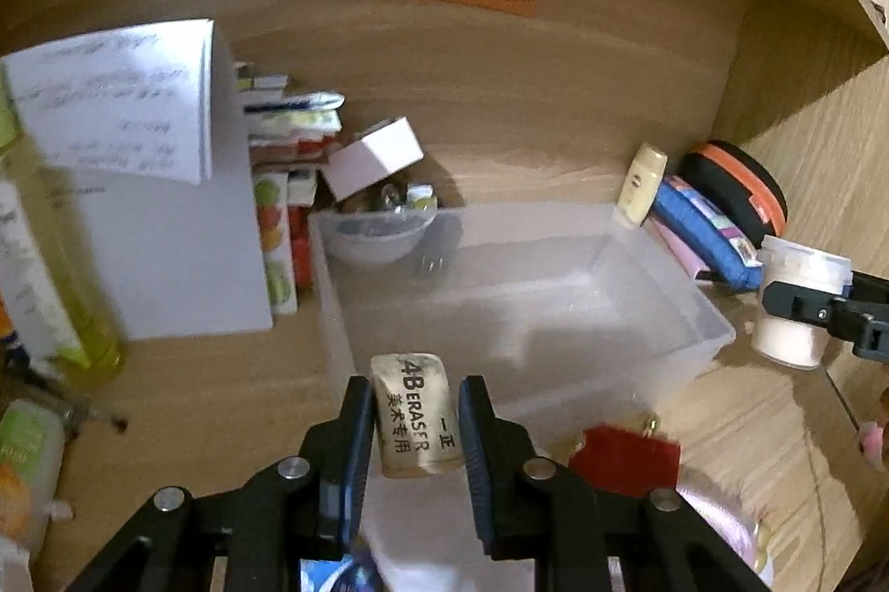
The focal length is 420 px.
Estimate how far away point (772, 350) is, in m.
0.17
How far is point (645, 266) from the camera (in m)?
0.30
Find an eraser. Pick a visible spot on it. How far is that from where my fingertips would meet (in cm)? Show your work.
Where the fingertips would meet: pixel (417, 392), depth ≈ 13.1 cm
Eraser: pixel (390, 149), depth ≈ 28.7 cm
Forward = object depth - fingertip depth = 28.7 - 13.1 = 15.6 cm
Right of the fingertips ≈ -1.9 cm
Down from the fingertips ≈ -13.0 cm
Straight-line distance = √(forward² + right² + down²) = √(15.6² + (-1.9)² + (-13.0)²) = 20.4 cm
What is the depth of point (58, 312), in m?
0.18
